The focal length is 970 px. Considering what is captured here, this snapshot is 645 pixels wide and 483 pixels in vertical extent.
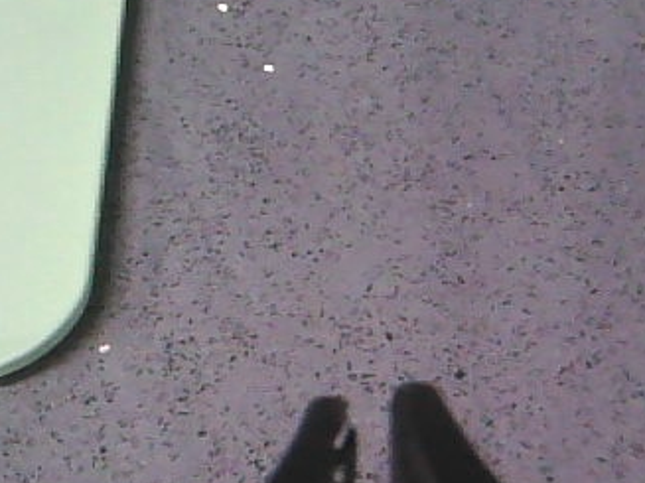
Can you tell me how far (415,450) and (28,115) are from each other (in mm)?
330

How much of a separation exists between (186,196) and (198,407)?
0.090 meters

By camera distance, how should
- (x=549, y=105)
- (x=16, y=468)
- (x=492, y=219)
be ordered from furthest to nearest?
1. (x=549, y=105)
2. (x=492, y=219)
3. (x=16, y=468)

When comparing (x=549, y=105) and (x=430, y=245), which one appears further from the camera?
(x=549, y=105)

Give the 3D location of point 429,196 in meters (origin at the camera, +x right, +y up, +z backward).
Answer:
(0.040, 0.017, -0.358)

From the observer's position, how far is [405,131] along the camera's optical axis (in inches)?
14.94

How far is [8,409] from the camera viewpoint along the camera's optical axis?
0.318 metres

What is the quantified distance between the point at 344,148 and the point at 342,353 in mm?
92

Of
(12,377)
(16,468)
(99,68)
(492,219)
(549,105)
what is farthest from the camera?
(99,68)

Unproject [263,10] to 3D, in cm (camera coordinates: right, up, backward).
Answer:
(-2.6, 10.3, -43.3)

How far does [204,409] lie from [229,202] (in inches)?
3.38

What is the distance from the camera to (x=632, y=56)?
1.296ft

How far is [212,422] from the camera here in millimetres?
309

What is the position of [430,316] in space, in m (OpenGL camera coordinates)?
(0.036, -0.025, -0.325)

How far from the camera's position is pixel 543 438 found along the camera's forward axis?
0.968 feet

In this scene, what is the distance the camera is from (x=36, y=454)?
307 millimetres

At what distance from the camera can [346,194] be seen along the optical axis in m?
0.362

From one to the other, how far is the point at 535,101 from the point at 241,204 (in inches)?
4.90

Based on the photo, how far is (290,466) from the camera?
0.096 metres

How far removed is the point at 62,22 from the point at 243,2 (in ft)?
0.264

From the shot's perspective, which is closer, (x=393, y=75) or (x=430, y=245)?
(x=430, y=245)

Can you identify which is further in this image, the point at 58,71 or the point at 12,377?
the point at 58,71

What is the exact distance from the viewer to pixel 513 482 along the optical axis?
0.287m
